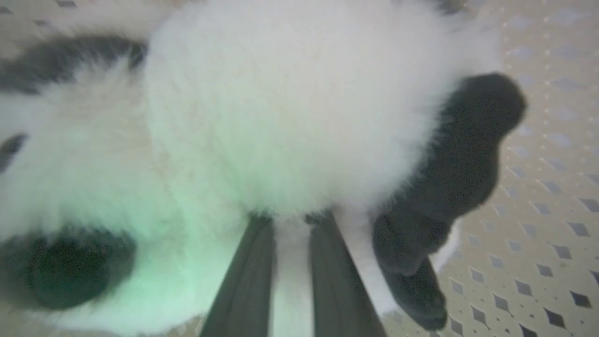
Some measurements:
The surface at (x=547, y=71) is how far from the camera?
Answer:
14.8cm
